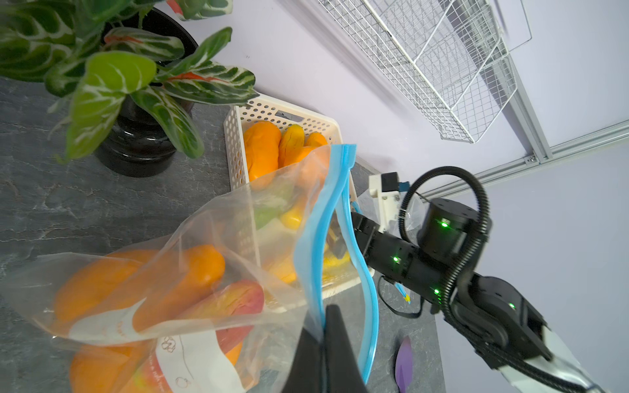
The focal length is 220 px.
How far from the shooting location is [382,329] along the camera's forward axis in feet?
1.756

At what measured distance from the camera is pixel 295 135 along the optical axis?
18.10 inches

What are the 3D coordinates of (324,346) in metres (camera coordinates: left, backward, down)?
(-0.002, -0.072, 0.047)

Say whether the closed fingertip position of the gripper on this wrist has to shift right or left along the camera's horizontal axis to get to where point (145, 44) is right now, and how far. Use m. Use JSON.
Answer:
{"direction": "left", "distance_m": 0.107}

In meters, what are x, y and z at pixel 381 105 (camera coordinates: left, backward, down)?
(-0.163, -0.561, -0.209)

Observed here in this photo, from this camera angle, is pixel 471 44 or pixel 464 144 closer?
pixel 471 44

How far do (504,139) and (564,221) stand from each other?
0.875 feet

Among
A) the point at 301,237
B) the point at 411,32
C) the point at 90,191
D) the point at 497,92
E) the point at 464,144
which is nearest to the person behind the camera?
the point at 301,237

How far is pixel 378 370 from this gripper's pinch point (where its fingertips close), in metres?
0.521

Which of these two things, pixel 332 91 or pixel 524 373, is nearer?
pixel 524 373

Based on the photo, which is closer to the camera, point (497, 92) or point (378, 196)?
point (378, 196)

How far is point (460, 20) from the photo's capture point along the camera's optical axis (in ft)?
1.232

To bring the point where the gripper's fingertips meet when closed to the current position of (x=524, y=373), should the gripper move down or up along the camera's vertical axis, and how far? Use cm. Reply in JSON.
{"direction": "down", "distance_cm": 11.6}

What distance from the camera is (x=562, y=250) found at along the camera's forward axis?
1.956 feet

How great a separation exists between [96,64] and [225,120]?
0.350 meters

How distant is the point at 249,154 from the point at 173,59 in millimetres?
245

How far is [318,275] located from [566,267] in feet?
2.754

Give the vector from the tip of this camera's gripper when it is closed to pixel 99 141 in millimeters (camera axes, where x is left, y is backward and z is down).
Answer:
(122, -28, -78)

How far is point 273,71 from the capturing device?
0.491 metres

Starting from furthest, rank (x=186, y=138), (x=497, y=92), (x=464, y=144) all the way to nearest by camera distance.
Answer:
(x=464, y=144) → (x=497, y=92) → (x=186, y=138)

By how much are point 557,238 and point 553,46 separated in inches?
18.84

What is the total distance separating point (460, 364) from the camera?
25.02 inches

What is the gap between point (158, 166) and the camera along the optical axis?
0.303 m

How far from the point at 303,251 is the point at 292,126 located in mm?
411

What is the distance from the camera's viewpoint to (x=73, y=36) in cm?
12.4

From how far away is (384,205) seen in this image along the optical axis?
1.089ft

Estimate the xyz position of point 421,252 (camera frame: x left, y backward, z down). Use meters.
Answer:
(-0.131, -0.279, 0.070)
